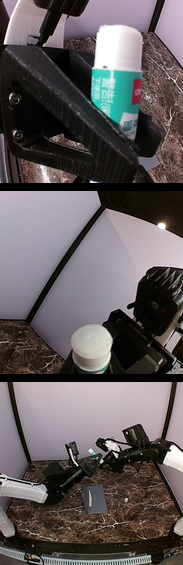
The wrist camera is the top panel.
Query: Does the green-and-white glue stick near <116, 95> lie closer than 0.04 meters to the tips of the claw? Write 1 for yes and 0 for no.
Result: 0
